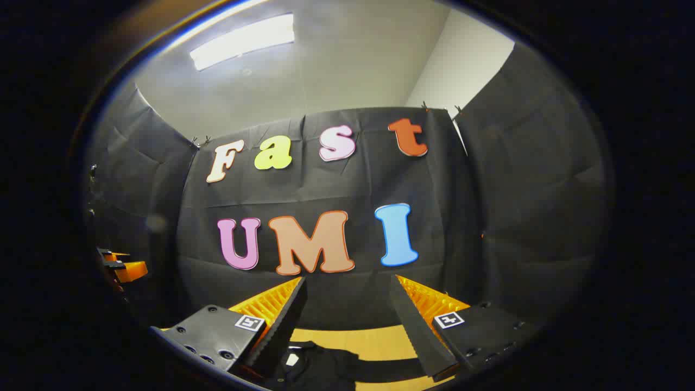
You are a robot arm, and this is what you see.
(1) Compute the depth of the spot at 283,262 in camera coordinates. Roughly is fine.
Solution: Close to 75 cm.
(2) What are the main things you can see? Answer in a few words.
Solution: Colourful letters, black cloth, gripper fingers, ceiling light
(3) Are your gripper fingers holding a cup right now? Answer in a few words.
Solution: No, they're not
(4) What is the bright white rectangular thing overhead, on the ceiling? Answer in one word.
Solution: Light
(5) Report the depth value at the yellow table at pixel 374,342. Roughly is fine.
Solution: It's roughly 47 cm from the lens.
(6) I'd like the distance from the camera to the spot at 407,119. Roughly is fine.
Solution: 86 cm from the camera.
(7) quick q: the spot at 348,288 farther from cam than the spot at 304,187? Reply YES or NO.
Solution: NO
